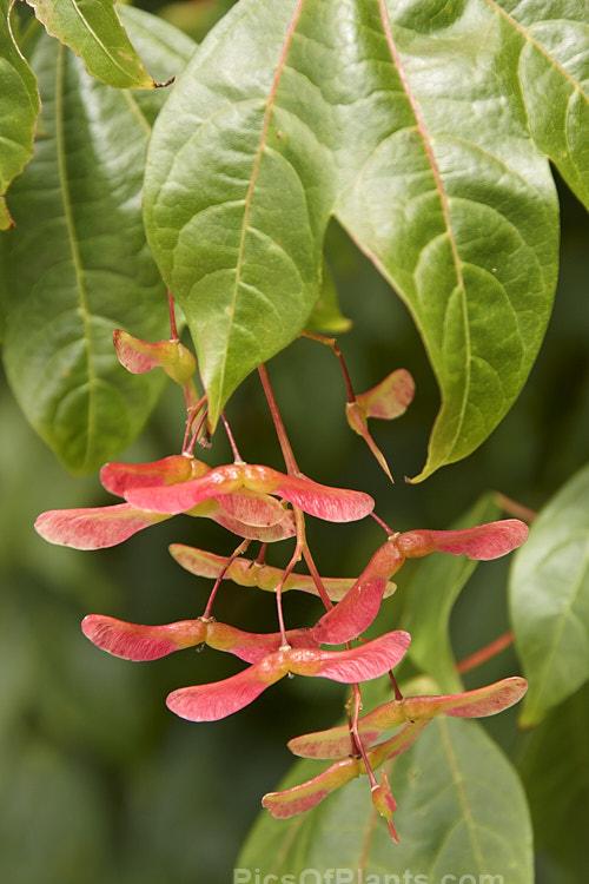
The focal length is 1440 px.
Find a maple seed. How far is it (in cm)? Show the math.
Pixel: (283, 666)
Endpoints: (170, 706), (410, 640)
Size in the image = sqrt((410 - 170)**2 + (706 - 640)**2) = 249 px
Physical size ~ 4.4 cm
Depth = focal length * physical size / size in the image = 1440 * 4.4 / 249 = 25.4 cm
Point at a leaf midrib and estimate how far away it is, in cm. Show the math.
Pixel: (73, 238)
Endpoints: (59, 47), (87, 457)
Size in the image = sqrt((87 - 59)**2 + (457 - 47)**2) = 411 px
Physical size ~ 9.9 cm
Depth = focal length * physical size / size in the image = 1440 * 9.9 / 411 = 34.7 cm
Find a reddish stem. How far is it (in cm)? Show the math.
Pixel: (280, 591)
Endpoints: (280, 646), (299, 510)
Size in the image = sqrt((299 - 280)**2 + (646 - 510)**2) = 137 px
Physical size ~ 2.5 cm
Depth = focal length * physical size / size in the image = 1440 * 2.5 / 137 = 26.3 cm
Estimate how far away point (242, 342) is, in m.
0.266
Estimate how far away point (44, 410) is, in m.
0.344
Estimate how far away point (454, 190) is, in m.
0.277
